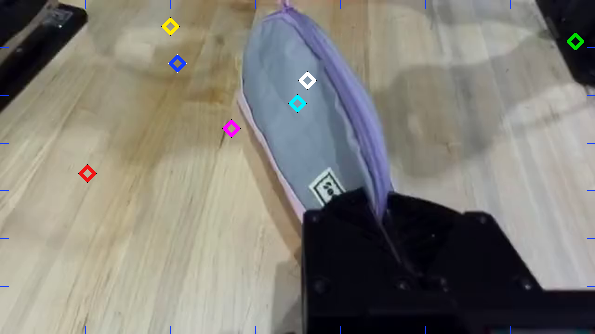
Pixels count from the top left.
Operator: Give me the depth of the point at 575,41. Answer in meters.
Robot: Approx. 0.413 metres.
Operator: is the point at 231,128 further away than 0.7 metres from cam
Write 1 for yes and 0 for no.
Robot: 0
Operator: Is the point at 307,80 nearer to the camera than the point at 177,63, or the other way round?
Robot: The point at 307,80.
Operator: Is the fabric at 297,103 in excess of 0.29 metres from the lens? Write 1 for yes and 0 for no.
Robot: 0
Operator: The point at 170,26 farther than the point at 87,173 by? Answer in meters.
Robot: Approx. 0.102 metres.
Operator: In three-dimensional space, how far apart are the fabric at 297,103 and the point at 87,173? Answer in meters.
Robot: Approx. 0.182 metres.
